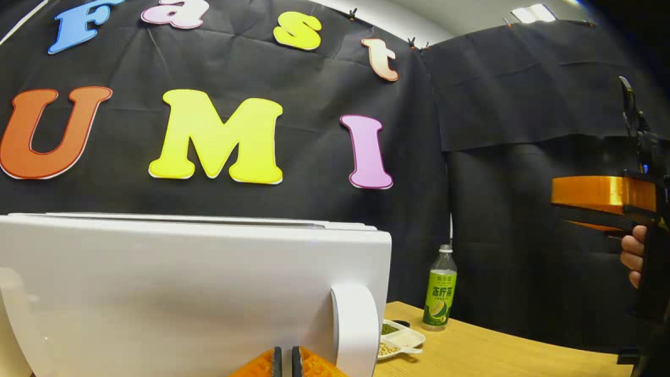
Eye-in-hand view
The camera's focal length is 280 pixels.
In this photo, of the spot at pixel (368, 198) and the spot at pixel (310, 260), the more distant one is the spot at pixel (368, 198).
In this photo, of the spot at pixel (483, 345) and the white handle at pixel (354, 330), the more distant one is the spot at pixel (483, 345).
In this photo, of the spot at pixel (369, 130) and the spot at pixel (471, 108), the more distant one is the spot at pixel (471, 108).
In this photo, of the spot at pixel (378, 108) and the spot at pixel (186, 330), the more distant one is the spot at pixel (378, 108).
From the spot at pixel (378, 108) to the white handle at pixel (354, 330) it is 943 millimeters.
